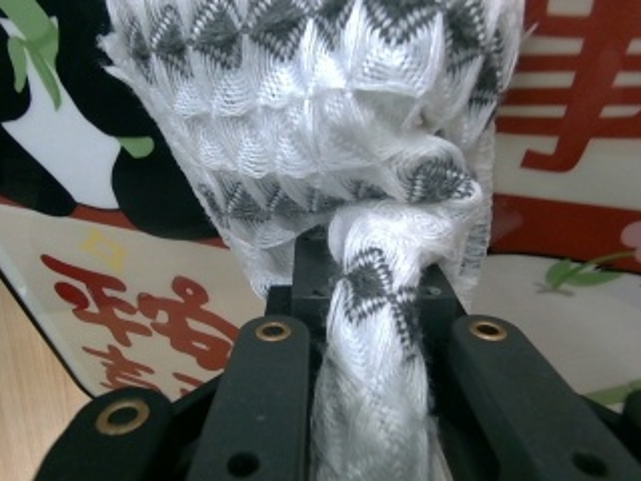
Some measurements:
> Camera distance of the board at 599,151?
~0.086 meters.
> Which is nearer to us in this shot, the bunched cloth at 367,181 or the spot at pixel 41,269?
The bunched cloth at 367,181.
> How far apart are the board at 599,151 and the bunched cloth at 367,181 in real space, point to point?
~0.048 meters.
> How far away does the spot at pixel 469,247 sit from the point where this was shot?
~0.089 meters.
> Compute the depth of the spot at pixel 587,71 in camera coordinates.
~0.077 meters.
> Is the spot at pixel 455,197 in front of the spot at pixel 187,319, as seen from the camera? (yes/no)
Yes.
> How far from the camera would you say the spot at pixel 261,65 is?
~0.071 meters.
